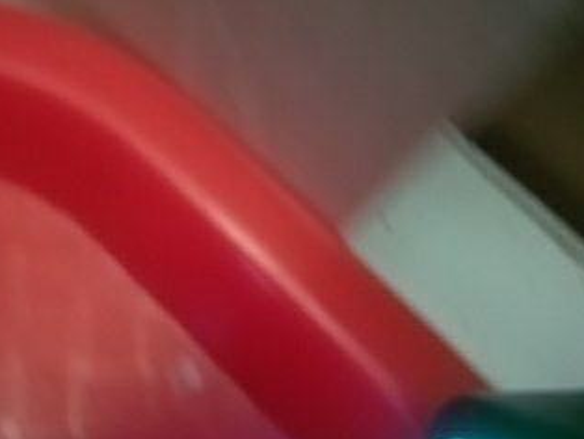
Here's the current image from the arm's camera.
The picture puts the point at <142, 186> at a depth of 7.3 centimetres.
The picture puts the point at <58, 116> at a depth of 7.5 centimetres.
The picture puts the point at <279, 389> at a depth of 7.5 centimetres.
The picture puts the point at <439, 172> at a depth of 10.6 centimetres.
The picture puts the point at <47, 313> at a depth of 7.6 centimetres.
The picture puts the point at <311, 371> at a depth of 7.2 centimetres.
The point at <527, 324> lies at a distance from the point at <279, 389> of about 4.5 centimetres.
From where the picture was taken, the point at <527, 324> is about 9.9 centimetres away.
